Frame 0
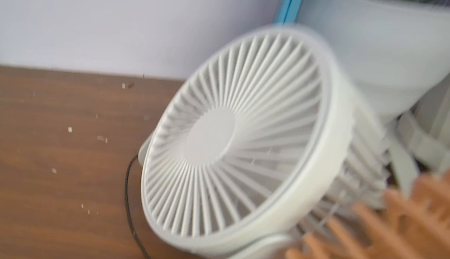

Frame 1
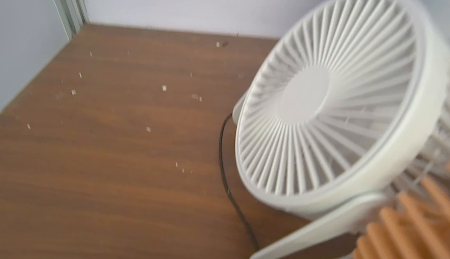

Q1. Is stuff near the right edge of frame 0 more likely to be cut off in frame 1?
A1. yes

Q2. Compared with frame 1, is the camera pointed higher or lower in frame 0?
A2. higher

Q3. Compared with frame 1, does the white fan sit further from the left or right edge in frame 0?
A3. right

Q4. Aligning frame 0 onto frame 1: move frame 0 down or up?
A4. up

